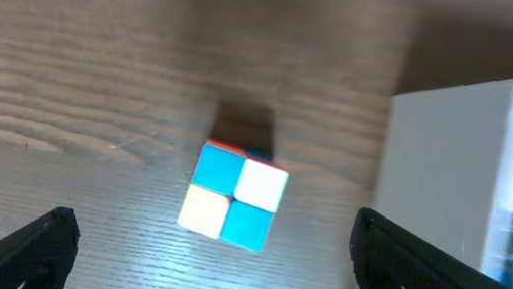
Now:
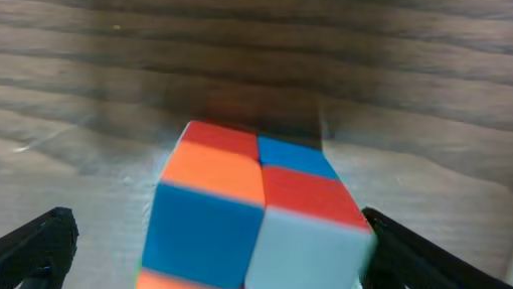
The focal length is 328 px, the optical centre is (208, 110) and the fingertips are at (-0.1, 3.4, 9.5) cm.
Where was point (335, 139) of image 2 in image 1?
[279, 155]
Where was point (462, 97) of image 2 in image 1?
[339, 139]
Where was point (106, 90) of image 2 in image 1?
[166, 119]
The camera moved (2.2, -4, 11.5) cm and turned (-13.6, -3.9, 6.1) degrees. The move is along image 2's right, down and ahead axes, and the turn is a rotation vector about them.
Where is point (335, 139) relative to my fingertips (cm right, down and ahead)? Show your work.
Same point in image 1: (279, 155)
Lens distortion: small
Without the rotation = (279, 155) rotated by (13.6, 3.9, -6.1) degrees = (303, 68)
Parallax in y = 68 - 139 = -71 px
Pixels from centre = 68 - 110 = -42 px
Depth = (focal length × move down - pixels from centre × move ahead) / parallax = (328 × (-4) - (-42) × 11.5) / (-71) = (-1312 - (-483)) / (-71) = -829 / (-71) = 11.7 cm
Right of the camera = (x - centre x) × depth / focal length = (335 - 208) × 11.7 / 328 = 4.5 cm
Down from the camera = (y - centre y) × depth / focal length = (139 - 110) × 11.7 / 328 = 1.0 cm
From the fingertips = (right, down, depth) - fingertips = (4.5, 1.0, 11.7) - (-0.1, 3.4, 9.5) = (4.6, -2.4, 2.2) cm
If I closed now, would that point be between the fingertips? no
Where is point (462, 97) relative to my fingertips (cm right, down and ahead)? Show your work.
Same point in image 1: (339, 139)
Lens distortion: small
Without the rotation = (339, 139) rotated by (13.6, 3.9, -6.1) degrees = (366, 44)
Parallax in x = 366 - 462 = -96 px
Pixels from centre = 366 - 208 = 158 px
Depth = (focal length × move right - pixels from centre × move ahead) / parallax = (328 × 2.2 - 158 × 11.5) / (-96) = (721.6 - 1817) / (-96) = -1095.4 / (-96) = 11.4 cm
Right of the camera = (x - centre x) × depth / focal length = (462 - 208) × 11.4 / 328 = 8.8 cm
Down from the camera = (y - centre y) × depth / focal length = (97 - 110) × 11.4 / 328 = -0.5 cm
From the fingertips = (right, down, depth) - fingertips = (8.8, -0.5, 11.4) - (-0.1, 3.4, 9.5) = (8.9, -3.9, 1.9) cm
If I closed now, would that point be between the fingertips? no
